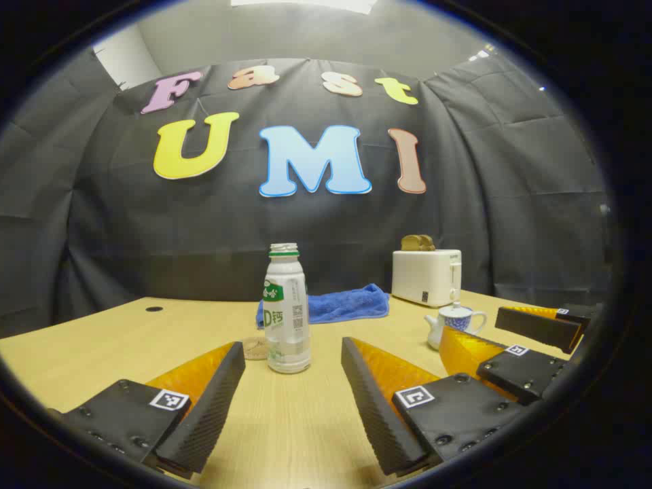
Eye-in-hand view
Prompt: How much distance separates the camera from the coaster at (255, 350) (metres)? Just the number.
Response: 0.338

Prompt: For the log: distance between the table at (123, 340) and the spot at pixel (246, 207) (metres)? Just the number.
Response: 0.561

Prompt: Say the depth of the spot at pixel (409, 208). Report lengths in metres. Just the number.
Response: 0.780

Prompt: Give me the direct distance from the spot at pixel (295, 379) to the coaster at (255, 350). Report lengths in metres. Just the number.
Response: 0.118

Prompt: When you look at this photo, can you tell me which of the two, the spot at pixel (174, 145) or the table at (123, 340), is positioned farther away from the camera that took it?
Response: spot at pixel (174, 145)

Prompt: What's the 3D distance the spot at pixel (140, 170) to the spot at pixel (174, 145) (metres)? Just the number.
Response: 0.178

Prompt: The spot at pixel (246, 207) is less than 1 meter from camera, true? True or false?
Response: true

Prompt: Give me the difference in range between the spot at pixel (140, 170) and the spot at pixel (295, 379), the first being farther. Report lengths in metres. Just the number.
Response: 0.302

